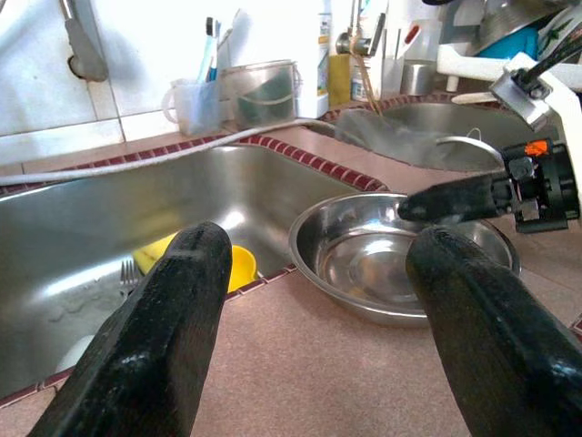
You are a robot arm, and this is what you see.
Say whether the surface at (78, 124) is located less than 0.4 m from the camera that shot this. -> no
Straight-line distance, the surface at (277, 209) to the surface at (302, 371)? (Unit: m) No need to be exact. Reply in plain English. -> The distance of the surface at (277, 209) from the surface at (302, 371) is about 0.38 m.
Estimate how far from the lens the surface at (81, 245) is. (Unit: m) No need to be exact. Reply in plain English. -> From the lens, the surface at (81, 245) is about 0.48 m away.
